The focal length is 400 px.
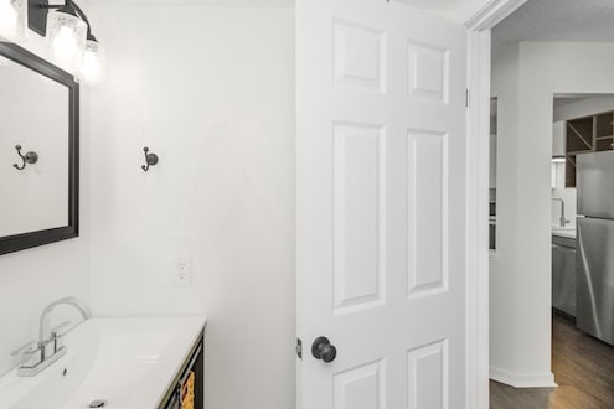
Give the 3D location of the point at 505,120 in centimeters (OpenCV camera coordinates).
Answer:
(151, -64, 305)

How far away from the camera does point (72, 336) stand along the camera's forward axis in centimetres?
157

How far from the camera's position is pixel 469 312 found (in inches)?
70.1

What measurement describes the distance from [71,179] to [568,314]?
4.85 m

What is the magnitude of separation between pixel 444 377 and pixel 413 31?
1.39 meters

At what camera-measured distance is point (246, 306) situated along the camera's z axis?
1.87 metres

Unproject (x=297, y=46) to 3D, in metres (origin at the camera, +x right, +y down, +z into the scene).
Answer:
(-0.03, -0.51, 1.29)

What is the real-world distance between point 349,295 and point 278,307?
23.8 inches

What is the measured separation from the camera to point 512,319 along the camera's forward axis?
298cm

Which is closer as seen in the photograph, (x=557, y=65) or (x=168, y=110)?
(x=168, y=110)

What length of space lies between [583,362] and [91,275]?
3.79 meters

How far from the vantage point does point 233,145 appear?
1.86 meters

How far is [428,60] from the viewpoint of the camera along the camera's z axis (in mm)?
1570

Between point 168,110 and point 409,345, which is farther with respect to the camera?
point 168,110

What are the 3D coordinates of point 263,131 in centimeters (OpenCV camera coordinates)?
(-21, -34, 187)

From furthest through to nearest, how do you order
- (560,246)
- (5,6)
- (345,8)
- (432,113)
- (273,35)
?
(560,246) → (273,35) → (432,113) → (345,8) → (5,6)

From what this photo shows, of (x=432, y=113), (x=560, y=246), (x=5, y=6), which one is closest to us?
(x=5, y=6)

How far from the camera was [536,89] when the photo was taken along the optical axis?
9.79ft

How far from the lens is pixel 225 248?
1860 millimetres

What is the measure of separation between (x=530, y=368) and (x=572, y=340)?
1244 mm

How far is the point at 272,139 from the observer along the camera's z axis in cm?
188

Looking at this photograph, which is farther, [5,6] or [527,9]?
[527,9]

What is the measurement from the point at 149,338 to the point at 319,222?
0.87 m
